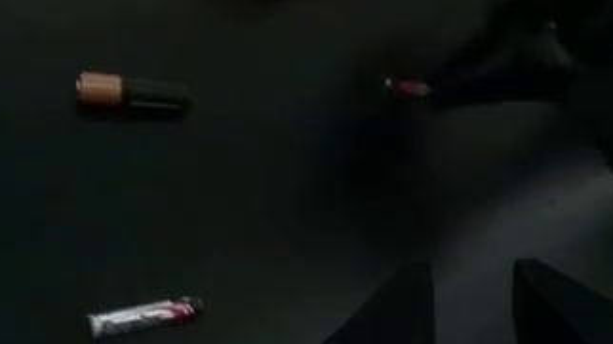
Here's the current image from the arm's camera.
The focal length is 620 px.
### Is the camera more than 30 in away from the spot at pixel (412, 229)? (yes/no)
no

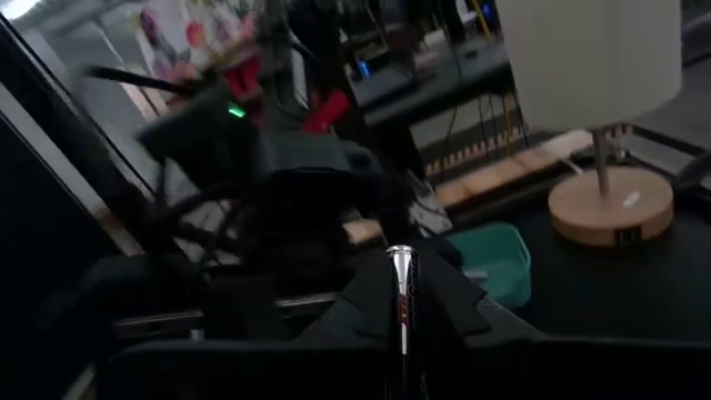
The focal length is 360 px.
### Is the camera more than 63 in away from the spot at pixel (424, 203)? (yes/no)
no

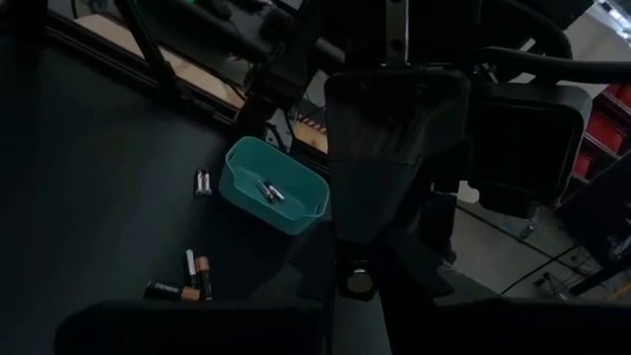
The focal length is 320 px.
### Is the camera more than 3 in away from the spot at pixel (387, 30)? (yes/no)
yes

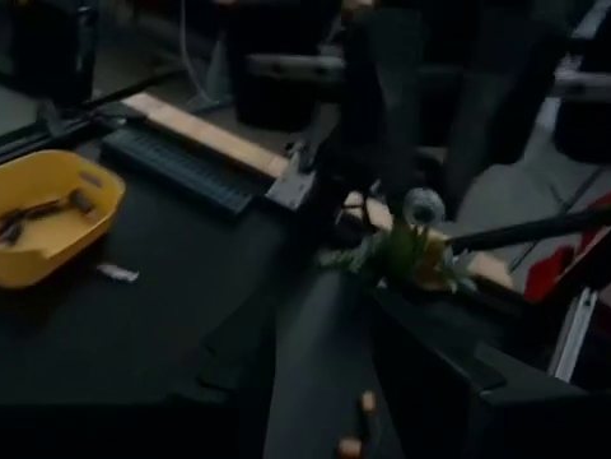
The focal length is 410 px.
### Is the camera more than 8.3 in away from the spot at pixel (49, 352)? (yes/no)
yes

